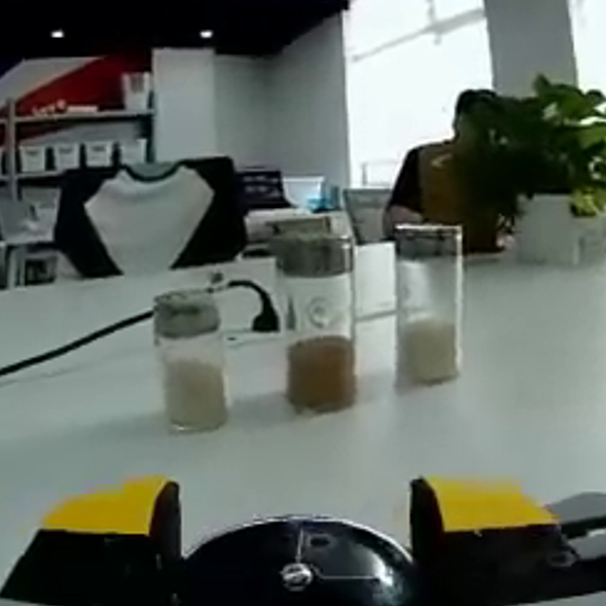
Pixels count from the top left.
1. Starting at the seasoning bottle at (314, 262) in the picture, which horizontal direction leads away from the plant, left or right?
Left
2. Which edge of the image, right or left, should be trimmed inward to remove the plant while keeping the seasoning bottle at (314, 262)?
Right
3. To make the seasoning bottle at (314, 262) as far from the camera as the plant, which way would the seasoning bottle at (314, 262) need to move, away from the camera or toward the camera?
Away from the camera
